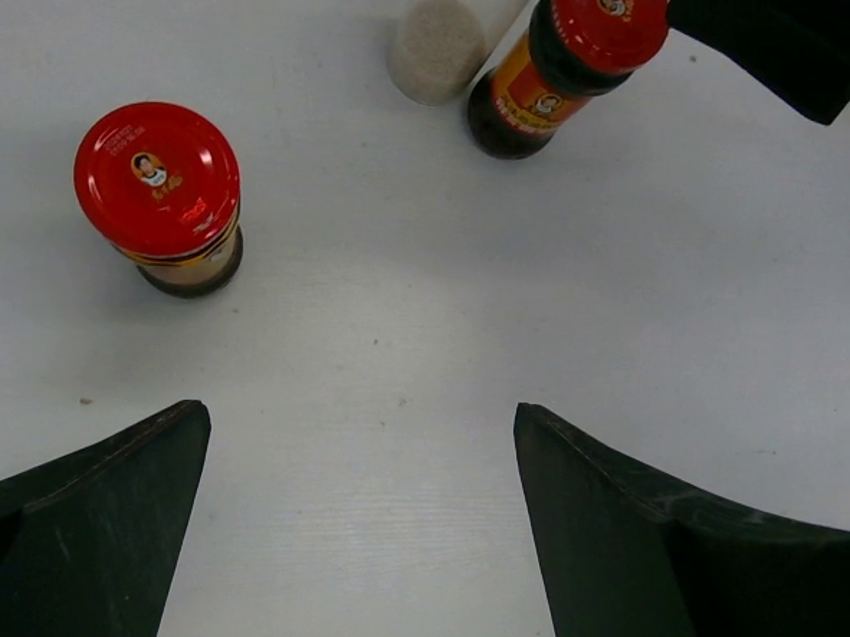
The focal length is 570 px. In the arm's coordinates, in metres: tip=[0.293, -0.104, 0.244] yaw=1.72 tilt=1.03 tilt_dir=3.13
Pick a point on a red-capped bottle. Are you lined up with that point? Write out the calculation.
Red-capped bottle: at (583, 46)
Going straight down, the gripper lands at: (283, 416)
Gap right in the image ≈ 0.135 m
Gap up in the image ≈ 0.189 m
Image right, in the arm's axes = (cos(yaw), sin(yaw)) = (cos(1.72), sin(1.72)) = (-0.149, 0.989)
Image up, in the arm's axes = (-sin(yaw), cos(yaw)) = (-0.989, -0.149)
Move = gap right × image right + gap up × image up = 0.135 × (-0.149, 0.989) + 0.189 × (-0.989, -0.149) = (-0.207, 0.105) m
New position = tip + move = (0.293, -0.104) + (-0.207, 0.105) = (0.086, 0.001) m
Length of the move = √((-0.207)² + 0.105²) = 0.232 m
Lined up (within 0.02 m)? 0.232 ≥ 0.02, so no
